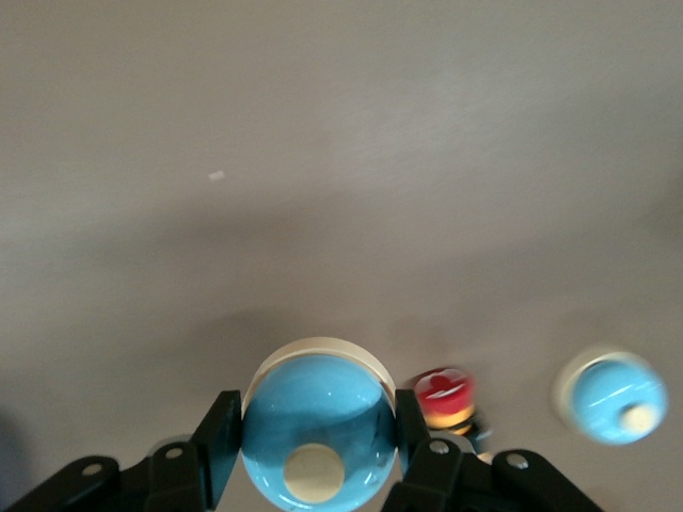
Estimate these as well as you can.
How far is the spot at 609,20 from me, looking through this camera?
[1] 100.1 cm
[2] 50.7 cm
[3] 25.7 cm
[3]
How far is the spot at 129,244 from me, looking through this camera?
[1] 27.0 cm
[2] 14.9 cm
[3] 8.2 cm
[1]
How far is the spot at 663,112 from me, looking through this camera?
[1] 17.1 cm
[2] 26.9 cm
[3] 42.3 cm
[2]
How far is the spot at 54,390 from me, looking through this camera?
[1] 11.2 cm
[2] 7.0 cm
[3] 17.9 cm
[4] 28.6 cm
[4]
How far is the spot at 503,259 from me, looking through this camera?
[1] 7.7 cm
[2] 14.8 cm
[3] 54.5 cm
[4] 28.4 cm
[4]
